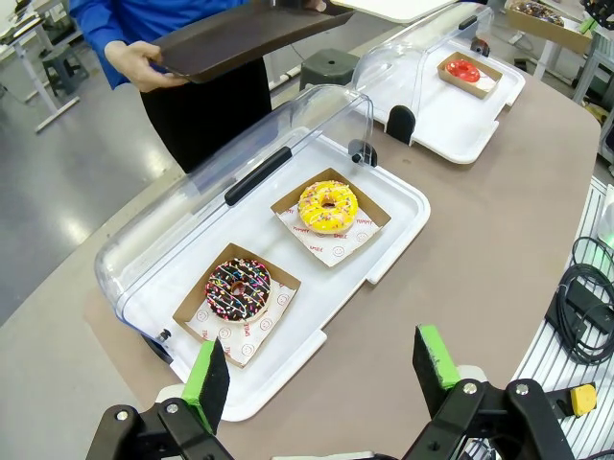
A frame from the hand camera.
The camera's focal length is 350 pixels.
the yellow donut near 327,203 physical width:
9.1 cm
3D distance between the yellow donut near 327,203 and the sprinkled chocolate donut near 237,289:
19.6 cm
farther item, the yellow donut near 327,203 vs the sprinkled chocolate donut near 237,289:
the yellow donut
